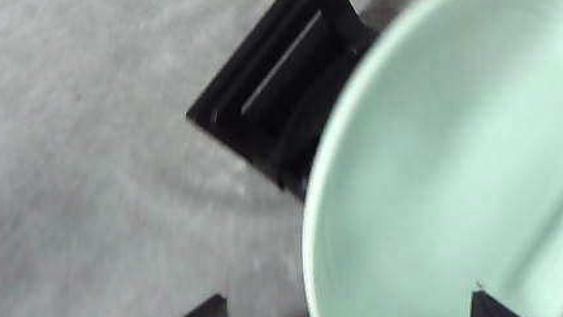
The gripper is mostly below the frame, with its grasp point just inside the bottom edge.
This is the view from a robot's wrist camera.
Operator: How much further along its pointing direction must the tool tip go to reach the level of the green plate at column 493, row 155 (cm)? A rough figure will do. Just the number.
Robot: 15
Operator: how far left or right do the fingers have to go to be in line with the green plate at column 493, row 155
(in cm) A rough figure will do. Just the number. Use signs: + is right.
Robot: 7
